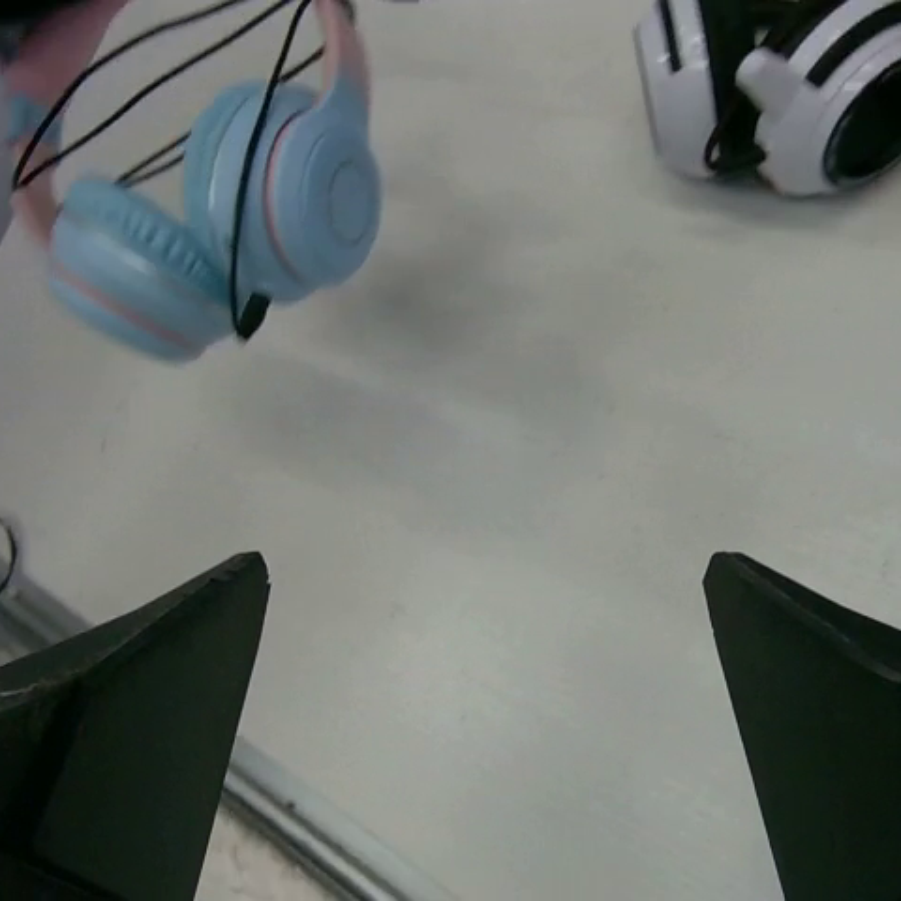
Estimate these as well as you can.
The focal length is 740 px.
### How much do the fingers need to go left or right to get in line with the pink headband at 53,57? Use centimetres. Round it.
Should be 20 centimetres to the left.

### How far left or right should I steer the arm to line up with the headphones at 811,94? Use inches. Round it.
My estimate is 6 inches to the right.

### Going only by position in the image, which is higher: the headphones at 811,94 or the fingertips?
In the image, the headphones at 811,94 appears higher than the fingertips.

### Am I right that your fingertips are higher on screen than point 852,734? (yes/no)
Yes.

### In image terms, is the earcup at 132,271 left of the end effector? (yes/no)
yes

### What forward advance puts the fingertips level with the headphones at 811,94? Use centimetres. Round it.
I'd say 25 centimetres.

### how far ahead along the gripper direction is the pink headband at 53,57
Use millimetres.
281 millimetres forward.

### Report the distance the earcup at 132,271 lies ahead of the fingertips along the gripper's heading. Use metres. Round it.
I'd say 0.15 metres.

